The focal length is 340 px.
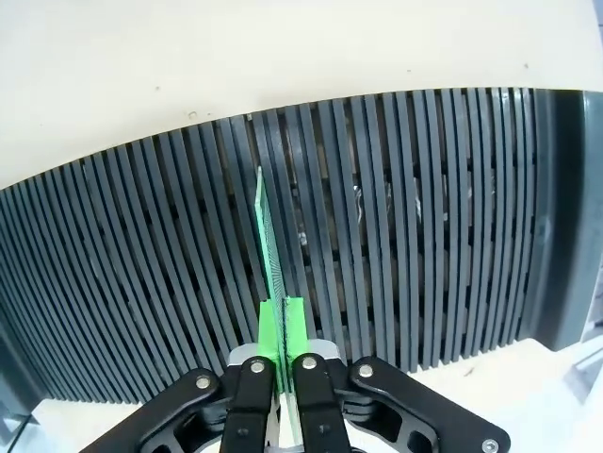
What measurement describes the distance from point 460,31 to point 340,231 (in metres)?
0.138

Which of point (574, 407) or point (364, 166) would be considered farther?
point (574, 407)

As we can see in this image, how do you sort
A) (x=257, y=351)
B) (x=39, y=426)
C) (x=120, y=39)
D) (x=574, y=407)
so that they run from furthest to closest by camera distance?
1. (x=574, y=407)
2. (x=39, y=426)
3. (x=120, y=39)
4. (x=257, y=351)

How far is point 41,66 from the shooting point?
151 mm

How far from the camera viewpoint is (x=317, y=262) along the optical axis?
18.2cm

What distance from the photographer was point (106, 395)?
0.715 ft

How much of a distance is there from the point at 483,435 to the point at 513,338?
0.184 meters

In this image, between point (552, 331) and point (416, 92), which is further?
point (552, 331)

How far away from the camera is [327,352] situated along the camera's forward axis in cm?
11.2

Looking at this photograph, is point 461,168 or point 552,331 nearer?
point 461,168

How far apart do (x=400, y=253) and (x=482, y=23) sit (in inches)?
5.90

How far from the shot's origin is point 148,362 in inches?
8.08

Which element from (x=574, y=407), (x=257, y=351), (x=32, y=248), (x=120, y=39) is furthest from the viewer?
(x=574, y=407)

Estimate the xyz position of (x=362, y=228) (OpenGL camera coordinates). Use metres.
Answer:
(0.031, 0.004, -0.180)

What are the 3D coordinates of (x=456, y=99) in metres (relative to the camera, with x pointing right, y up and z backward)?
(0.079, 0.070, -0.155)

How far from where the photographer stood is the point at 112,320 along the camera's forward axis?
19.4cm

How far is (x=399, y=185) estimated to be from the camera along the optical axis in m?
0.169

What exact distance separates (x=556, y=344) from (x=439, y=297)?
0.108 meters

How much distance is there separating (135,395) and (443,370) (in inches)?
9.59

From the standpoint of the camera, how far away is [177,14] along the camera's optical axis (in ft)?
0.496

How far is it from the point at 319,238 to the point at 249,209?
0.131ft

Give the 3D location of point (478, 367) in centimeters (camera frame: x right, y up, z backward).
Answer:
(14.7, -11.1, -24.6)

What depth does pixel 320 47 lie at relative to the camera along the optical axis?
163mm
